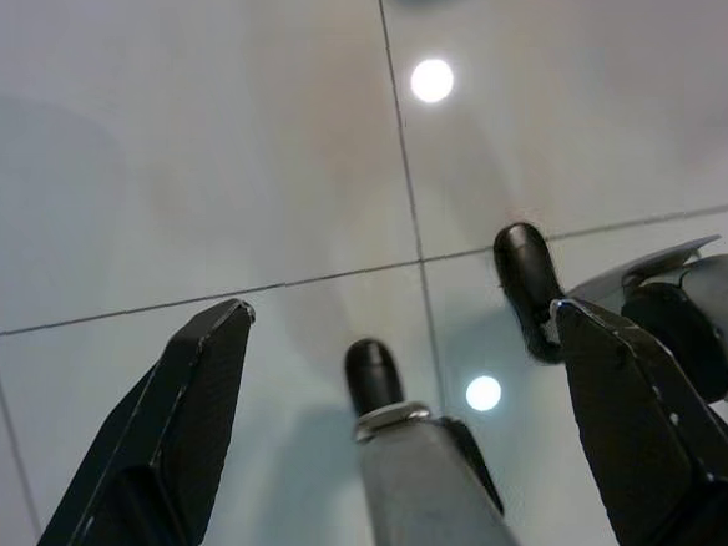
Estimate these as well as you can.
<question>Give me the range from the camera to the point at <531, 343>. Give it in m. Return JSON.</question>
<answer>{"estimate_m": 0.623}</answer>
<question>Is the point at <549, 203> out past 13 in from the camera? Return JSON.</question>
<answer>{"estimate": true}</answer>
